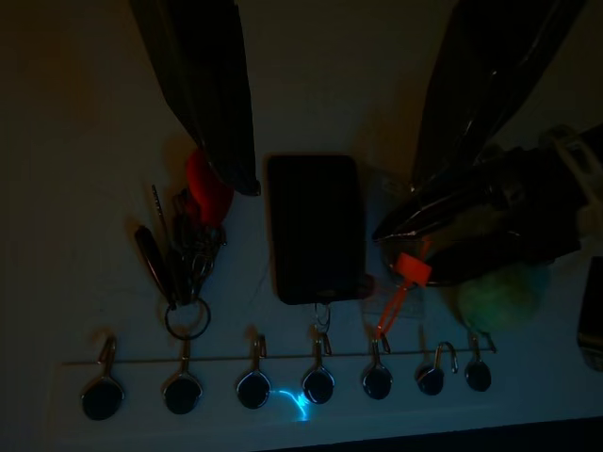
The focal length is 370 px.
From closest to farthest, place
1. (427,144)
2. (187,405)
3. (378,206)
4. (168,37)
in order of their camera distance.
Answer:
1. (168,37)
2. (427,144)
3. (187,405)
4. (378,206)

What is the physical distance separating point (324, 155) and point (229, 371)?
171 millimetres

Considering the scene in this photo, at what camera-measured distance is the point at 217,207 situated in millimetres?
243

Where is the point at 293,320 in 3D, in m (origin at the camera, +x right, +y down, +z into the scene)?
(-0.006, 0.064, 0.267)

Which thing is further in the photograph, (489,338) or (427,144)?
(489,338)

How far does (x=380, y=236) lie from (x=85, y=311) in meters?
0.198

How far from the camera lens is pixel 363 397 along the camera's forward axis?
0.882 feet

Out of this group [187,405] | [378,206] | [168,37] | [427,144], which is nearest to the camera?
[168,37]

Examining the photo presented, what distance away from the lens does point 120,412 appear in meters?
0.225

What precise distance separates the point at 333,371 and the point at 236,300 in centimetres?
8.6

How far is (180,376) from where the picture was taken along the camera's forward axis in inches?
9.39

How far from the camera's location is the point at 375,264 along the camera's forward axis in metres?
0.289

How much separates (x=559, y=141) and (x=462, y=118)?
7.76 inches

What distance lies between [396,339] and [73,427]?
8.58 inches

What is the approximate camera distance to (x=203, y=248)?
246 mm

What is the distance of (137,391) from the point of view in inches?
9.05

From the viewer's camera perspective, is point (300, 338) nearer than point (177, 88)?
No

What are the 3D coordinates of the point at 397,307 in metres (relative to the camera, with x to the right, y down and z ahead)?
(0.073, 0.059, 0.289)

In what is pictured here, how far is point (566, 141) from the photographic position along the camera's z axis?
227 mm

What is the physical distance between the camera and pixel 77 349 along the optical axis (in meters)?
0.225

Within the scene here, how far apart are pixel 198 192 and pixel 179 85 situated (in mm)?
170

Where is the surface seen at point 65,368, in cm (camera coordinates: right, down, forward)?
(-14.0, 8.2, 22.1)
